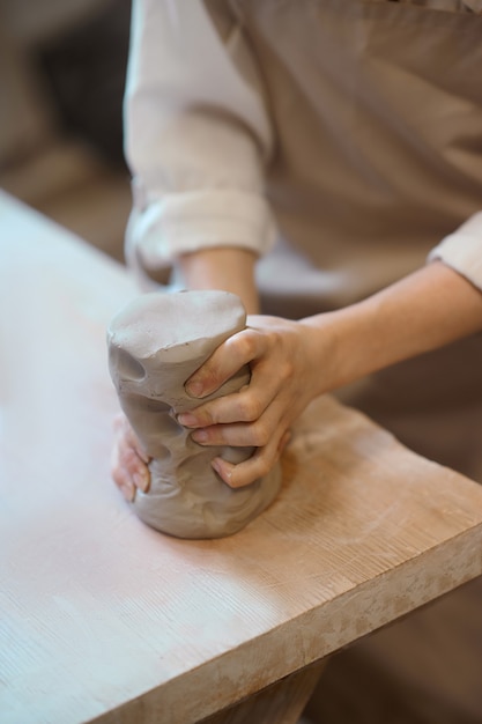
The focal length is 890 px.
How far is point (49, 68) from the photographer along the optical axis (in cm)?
245

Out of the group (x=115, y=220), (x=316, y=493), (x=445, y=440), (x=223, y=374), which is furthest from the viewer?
(x=115, y=220)

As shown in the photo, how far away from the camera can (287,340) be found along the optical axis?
0.73 meters

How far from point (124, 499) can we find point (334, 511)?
19cm

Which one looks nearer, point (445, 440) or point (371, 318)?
point (371, 318)

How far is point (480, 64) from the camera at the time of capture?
83 centimetres

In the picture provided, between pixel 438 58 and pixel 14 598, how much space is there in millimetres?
622

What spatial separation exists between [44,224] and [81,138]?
52.7 inches

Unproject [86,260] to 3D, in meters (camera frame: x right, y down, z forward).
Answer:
(-0.20, -0.13, 1.15)

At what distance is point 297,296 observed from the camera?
106 centimetres

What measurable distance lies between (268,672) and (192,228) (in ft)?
1.54

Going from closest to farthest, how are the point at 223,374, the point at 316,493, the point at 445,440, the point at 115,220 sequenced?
the point at 223,374
the point at 316,493
the point at 445,440
the point at 115,220

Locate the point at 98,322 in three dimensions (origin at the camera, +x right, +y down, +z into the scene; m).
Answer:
(-0.16, -0.05, 1.03)

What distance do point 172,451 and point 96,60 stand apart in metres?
1.88

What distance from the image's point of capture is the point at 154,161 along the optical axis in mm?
979

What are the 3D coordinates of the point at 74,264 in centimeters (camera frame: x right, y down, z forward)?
(-21, -13, 114)

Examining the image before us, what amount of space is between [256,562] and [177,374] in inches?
7.0

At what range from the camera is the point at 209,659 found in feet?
2.10

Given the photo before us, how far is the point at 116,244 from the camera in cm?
226

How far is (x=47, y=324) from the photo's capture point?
41.0 inches

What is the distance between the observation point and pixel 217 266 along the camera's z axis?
0.93m

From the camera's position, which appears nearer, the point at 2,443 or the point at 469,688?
the point at 2,443

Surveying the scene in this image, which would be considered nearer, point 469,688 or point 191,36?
point 191,36
